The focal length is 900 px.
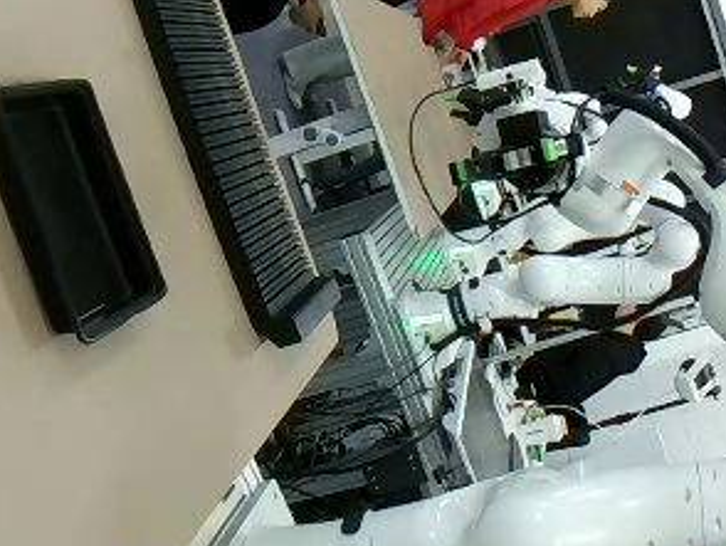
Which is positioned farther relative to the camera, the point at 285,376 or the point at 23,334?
the point at 285,376

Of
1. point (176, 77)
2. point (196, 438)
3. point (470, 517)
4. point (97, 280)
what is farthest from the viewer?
point (470, 517)

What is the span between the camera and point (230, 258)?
3.071ft

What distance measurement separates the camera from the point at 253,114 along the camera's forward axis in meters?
1.07

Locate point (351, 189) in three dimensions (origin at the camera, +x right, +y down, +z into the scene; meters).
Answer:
(-0.031, -0.228, 2.417)

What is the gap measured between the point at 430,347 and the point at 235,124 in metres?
1.29

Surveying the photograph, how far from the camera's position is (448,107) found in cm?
278.6

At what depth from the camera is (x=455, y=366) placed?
228.8cm

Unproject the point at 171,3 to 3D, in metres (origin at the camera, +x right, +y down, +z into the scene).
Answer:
(-0.210, -0.292, 0.928)

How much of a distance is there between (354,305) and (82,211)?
1395 mm

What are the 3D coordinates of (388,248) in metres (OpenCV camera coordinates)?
(0.061, -0.059, 2.127)

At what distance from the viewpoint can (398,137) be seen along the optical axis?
2126mm

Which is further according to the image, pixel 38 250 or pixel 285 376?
pixel 285 376

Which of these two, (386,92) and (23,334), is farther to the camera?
(386,92)

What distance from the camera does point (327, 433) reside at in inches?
92.94

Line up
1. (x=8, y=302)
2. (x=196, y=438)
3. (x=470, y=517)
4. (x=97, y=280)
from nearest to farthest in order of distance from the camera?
1. (x=8, y=302)
2. (x=97, y=280)
3. (x=196, y=438)
4. (x=470, y=517)

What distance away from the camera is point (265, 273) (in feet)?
3.17

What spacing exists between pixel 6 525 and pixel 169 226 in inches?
15.11

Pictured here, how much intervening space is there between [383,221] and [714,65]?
10.846ft

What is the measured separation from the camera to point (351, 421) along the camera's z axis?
233.0 centimetres

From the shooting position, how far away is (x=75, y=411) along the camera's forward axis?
1.989 ft

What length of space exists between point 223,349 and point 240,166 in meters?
0.23

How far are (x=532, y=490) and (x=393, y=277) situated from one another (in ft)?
3.96
